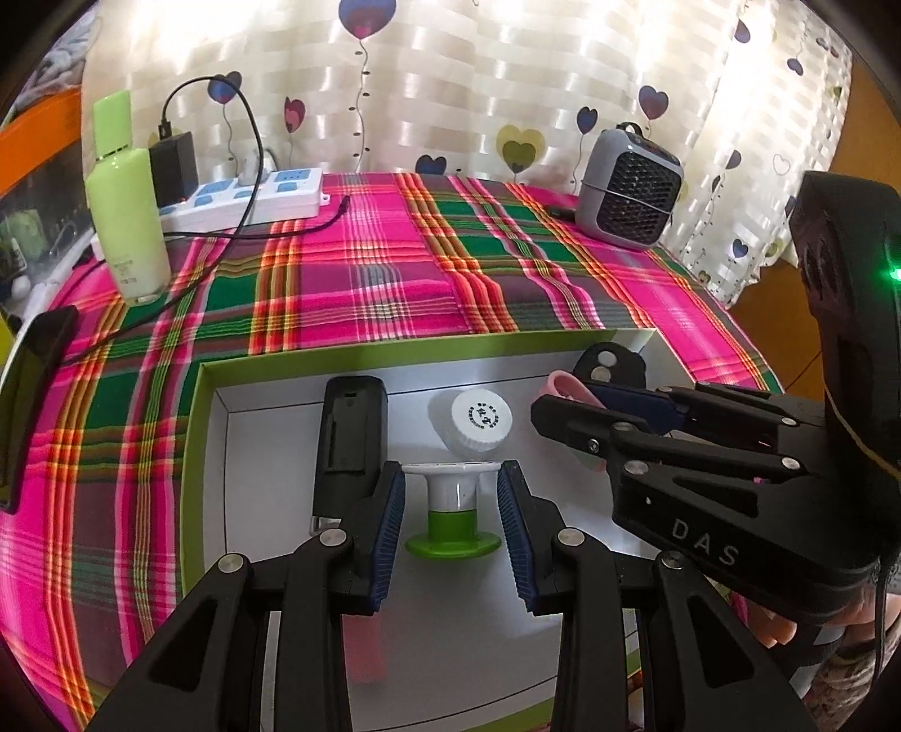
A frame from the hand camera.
[request] Of the white cap and the open box, which one is farther from the camera?
(a) the white cap (b) the open box
[reply] (a) the white cap
[request] what depth is the black remote at
(a) 26.7 centimeters (b) 5.7 centimeters (c) 12.3 centimeters (d) 2.6 centimeters
[reply] (c) 12.3 centimeters
[request] Tell me which of the plaid tablecloth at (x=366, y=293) and the heart-printed curtain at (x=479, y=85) sits nearer to the lens.
(a) the plaid tablecloth (b) the heart-printed curtain
[reply] (a) the plaid tablecloth
[request] Can you estimate how wide the white cap actually is? Report lengths in cm.
[reply] 2.6 centimeters
[request] Farther one, the grey fan heater or the power strip?
(a) the power strip (b) the grey fan heater
[reply] (b) the grey fan heater
